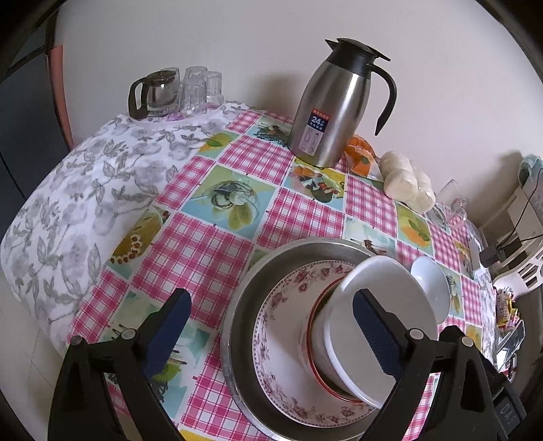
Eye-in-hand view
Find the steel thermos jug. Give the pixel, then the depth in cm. (333, 105), 30.7 cm
